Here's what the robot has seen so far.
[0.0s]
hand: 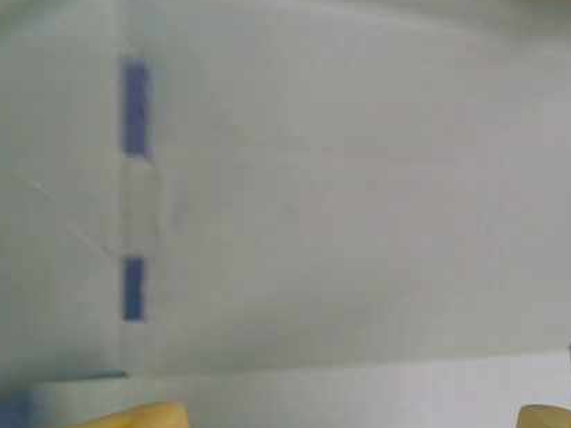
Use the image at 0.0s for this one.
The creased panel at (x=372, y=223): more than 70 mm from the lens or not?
yes
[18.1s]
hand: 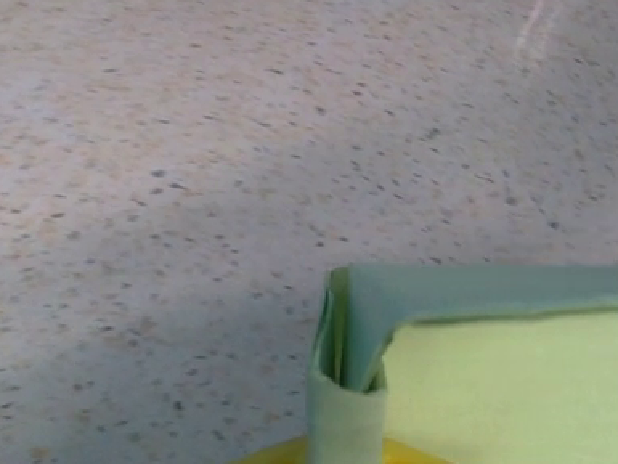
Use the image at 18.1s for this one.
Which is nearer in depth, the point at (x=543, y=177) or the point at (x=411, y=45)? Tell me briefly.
Should be the point at (x=543, y=177).
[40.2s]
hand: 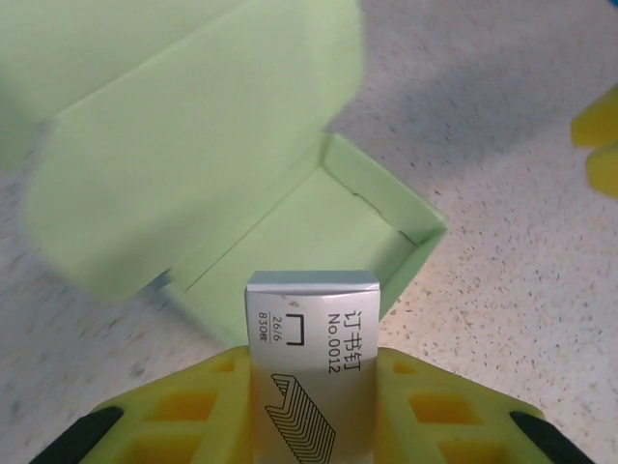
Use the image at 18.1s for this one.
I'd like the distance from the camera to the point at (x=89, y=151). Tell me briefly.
237 mm or so.
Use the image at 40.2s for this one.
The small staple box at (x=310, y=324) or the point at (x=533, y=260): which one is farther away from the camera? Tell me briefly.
Probably the point at (x=533, y=260).
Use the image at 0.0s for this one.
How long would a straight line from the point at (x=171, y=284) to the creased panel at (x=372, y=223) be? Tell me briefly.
About 56 mm.
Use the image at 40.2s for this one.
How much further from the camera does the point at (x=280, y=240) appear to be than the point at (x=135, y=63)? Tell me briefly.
Around 124 mm, I think.
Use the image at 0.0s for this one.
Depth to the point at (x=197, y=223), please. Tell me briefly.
About 135 mm.
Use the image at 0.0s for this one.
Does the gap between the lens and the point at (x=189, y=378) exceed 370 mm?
no
